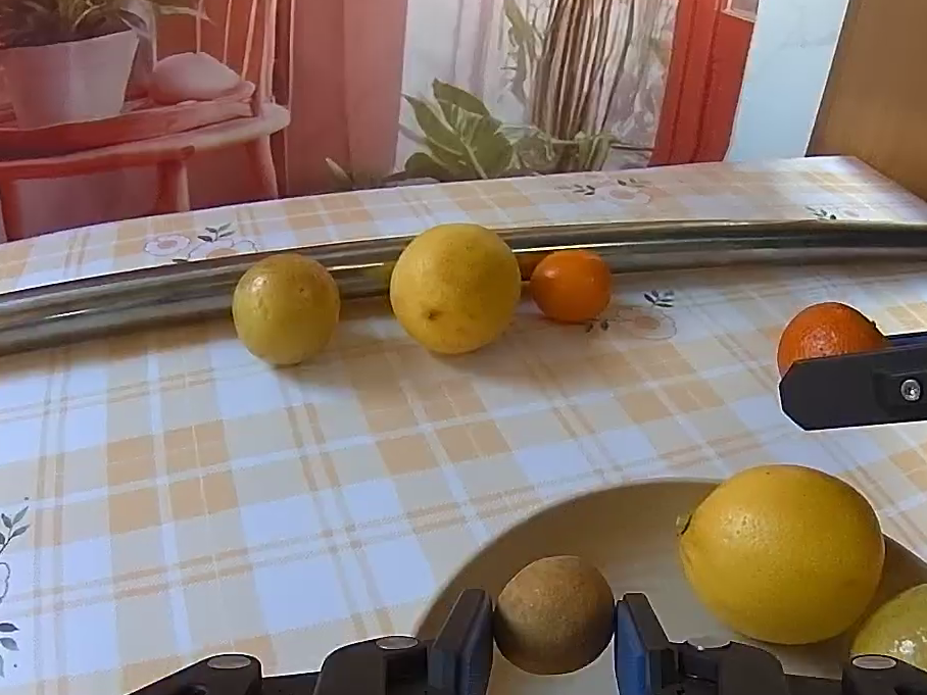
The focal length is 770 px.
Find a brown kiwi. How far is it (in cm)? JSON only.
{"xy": [553, 610], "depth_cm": 14.3}
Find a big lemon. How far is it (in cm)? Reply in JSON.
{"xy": [780, 550], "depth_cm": 20.8}
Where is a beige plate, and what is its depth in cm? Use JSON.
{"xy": [622, 528], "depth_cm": 24.5}
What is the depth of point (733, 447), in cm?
31.6
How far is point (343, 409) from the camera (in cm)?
30.0
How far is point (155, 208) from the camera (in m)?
0.672
